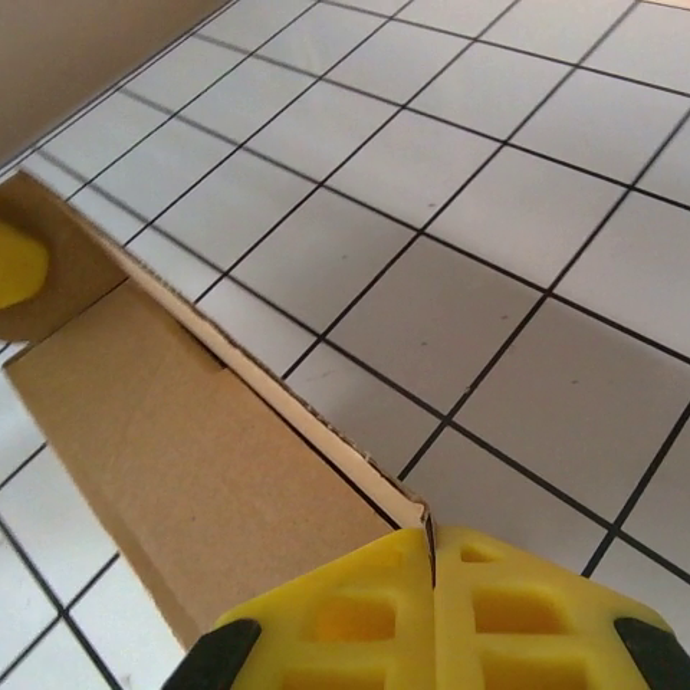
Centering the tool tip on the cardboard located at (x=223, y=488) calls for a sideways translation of fifty millimetres to the left.
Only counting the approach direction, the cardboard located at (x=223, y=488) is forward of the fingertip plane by forty-two millimetres.
